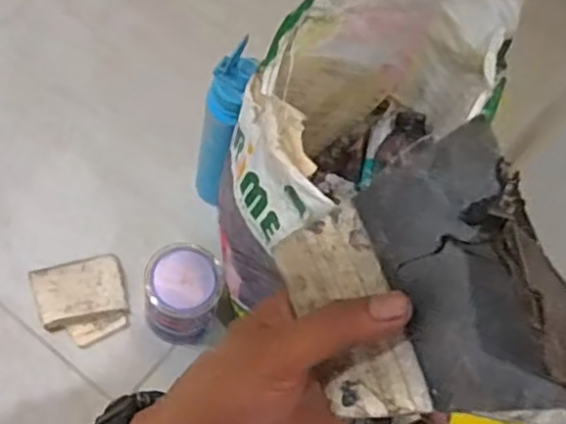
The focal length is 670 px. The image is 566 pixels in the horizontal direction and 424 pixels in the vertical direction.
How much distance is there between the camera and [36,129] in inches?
42.32

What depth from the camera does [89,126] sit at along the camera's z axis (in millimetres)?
1116

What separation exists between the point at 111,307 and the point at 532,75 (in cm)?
82.1

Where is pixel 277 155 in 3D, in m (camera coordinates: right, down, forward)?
(-0.007, -0.044, 0.570)

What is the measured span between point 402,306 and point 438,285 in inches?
0.64

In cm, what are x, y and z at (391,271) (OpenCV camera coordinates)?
(4.3, 2.6, 29.5)

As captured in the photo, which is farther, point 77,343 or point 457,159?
point 77,343

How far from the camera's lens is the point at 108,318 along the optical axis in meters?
0.928

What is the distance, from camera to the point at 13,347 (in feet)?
2.905

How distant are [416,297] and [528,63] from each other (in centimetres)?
110.4

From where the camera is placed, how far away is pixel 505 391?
0.919 feet

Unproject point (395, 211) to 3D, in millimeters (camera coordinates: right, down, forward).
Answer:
(43, 1, 294)

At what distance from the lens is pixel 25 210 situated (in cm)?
99.2

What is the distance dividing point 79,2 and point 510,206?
1132mm

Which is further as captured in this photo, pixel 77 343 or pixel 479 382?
pixel 77 343

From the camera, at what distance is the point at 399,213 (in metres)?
0.293

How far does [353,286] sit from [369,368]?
0.119 feet

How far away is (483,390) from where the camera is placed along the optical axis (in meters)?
0.283

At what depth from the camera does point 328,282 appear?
30.7 centimetres

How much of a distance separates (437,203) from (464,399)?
7.9 centimetres
